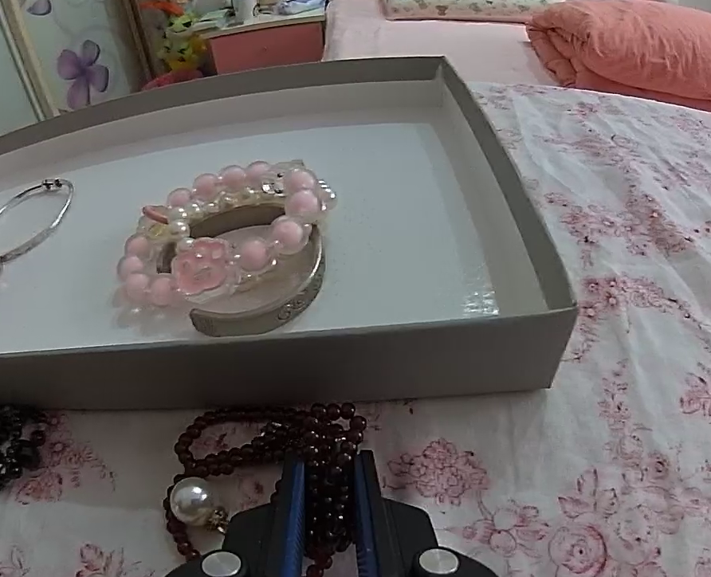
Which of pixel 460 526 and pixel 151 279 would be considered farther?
pixel 151 279

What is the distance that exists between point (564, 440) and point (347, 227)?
4.63 inches

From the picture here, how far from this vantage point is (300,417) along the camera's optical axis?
132 millimetres

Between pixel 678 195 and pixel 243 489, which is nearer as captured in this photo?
pixel 243 489

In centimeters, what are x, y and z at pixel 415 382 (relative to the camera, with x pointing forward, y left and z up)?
(13.2, -1.7, -2.5)

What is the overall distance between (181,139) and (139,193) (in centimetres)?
5.5

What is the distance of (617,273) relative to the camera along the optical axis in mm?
174

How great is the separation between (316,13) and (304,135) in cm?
168.8

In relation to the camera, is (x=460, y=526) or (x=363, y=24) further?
(x=363, y=24)

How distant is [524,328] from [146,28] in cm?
226.3

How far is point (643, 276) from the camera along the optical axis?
6.78 inches

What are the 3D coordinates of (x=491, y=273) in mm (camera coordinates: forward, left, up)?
(174, -49, 6)

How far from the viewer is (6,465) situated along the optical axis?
0.396ft

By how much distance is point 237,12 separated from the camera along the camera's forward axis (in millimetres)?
1687

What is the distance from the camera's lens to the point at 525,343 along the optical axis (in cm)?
12.2

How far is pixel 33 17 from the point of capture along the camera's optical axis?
1170mm

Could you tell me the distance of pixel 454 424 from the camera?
5.28 inches
